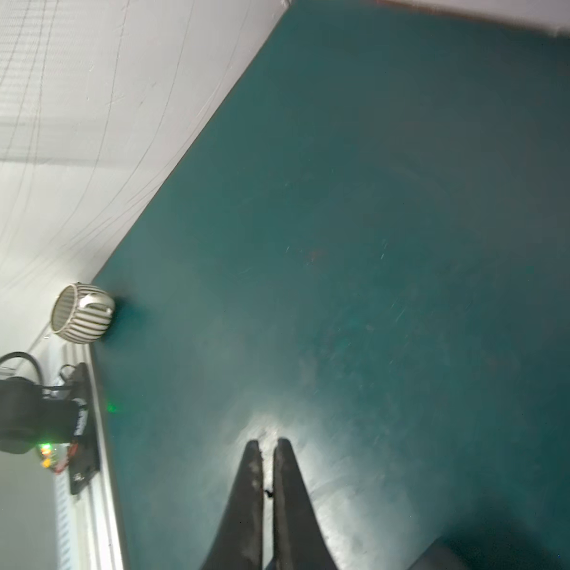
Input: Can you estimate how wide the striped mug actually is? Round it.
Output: 4 inches.
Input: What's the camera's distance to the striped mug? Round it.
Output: 22 inches.
